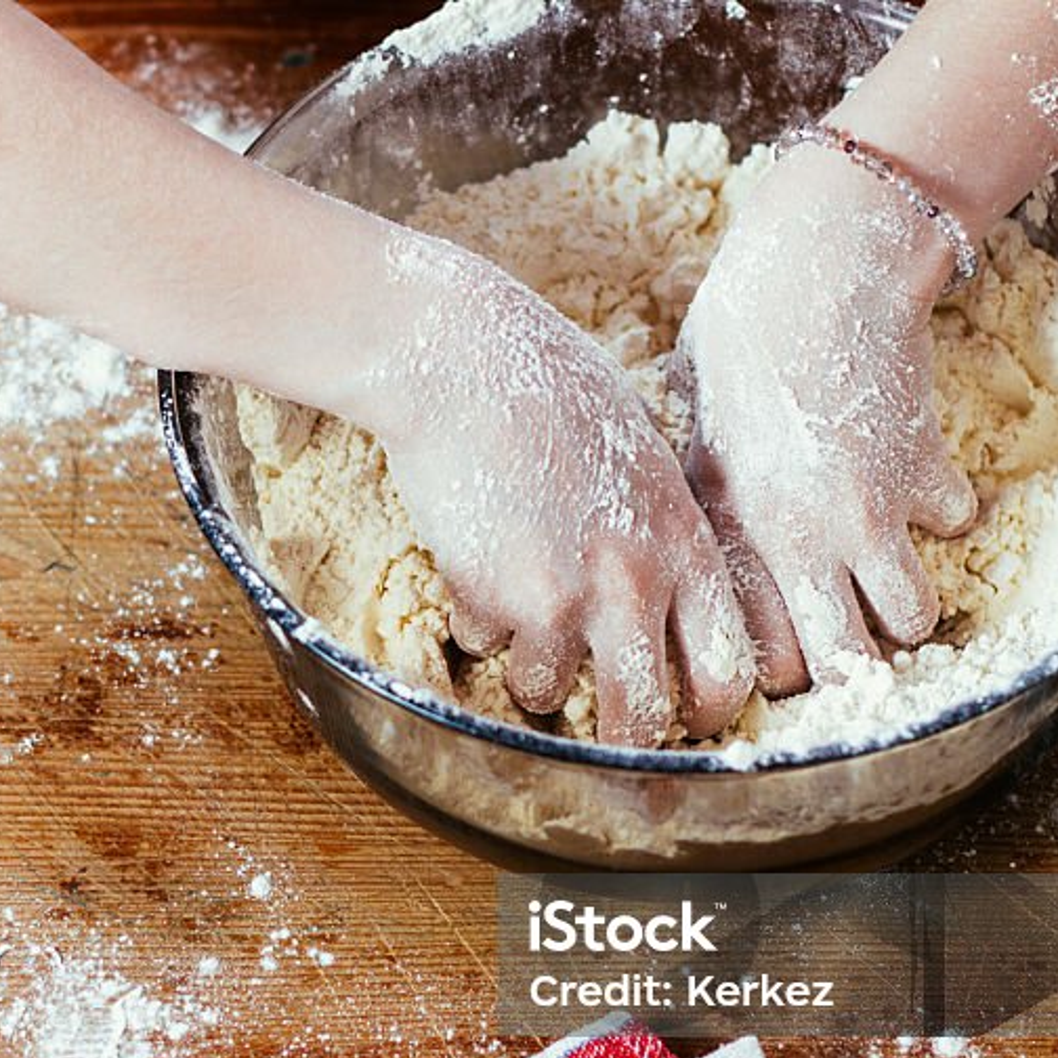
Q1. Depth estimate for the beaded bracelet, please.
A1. 24 inches

